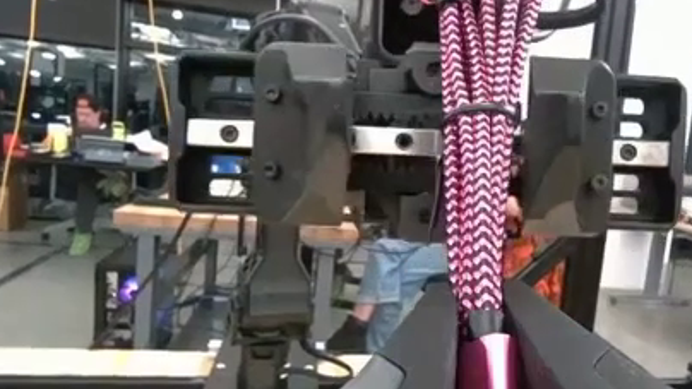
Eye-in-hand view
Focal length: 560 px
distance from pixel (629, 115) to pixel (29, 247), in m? About 4.89m
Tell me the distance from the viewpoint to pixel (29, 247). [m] About 4.42m
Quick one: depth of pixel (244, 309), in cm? About 59cm
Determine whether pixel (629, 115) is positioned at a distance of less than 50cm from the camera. Yes
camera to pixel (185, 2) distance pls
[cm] About 436cm
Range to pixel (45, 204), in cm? About 462cm
